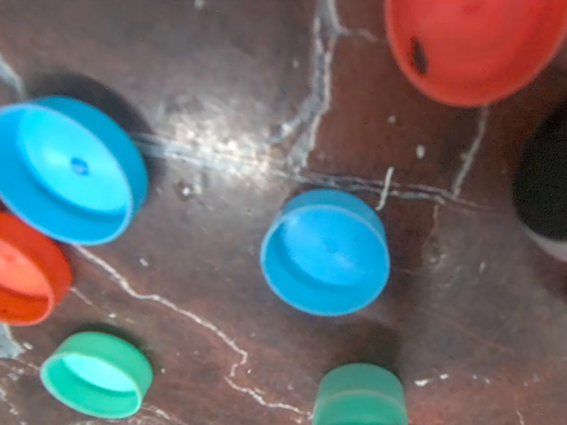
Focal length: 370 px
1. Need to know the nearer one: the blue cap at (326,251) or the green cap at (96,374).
blue cap
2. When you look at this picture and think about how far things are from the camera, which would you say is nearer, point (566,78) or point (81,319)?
point (566,78)
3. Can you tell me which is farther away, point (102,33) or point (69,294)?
point (69,294)
